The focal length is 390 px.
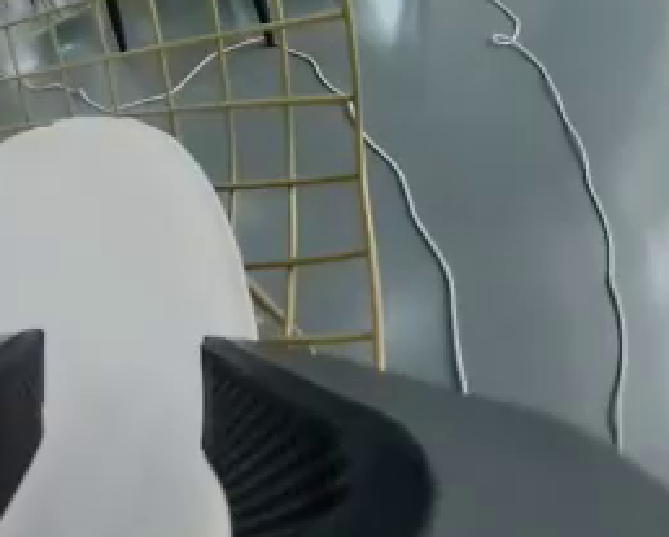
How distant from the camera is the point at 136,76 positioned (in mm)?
1110

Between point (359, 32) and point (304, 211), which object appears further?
point (359, 32)

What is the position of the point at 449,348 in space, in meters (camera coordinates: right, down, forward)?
(0.173, 0.119, 0.657)

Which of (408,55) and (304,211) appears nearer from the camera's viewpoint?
(304,211)

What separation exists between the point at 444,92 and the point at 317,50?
1.332 ft

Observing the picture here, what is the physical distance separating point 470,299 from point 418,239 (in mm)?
133

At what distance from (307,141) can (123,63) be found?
0.87m

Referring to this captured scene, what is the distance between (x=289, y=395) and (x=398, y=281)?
63.3cm

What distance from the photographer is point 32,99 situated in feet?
3.52

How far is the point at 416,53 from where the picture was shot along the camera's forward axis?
1.08 meters

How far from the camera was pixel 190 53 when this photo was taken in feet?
3.79

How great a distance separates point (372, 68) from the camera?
3.431 feet

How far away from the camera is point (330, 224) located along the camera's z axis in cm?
78.2

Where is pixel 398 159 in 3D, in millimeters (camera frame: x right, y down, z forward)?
(140, -217, 862)

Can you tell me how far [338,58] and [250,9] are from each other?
0.57 m

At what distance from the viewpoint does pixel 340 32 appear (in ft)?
3.85

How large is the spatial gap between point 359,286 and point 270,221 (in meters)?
0.22

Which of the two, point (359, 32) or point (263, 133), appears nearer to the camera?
point (263, 133)

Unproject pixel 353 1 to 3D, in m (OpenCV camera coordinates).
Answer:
(0.152, -0.925, 1.297)

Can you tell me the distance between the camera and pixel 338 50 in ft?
3.65

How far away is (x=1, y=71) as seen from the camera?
1.27 meters
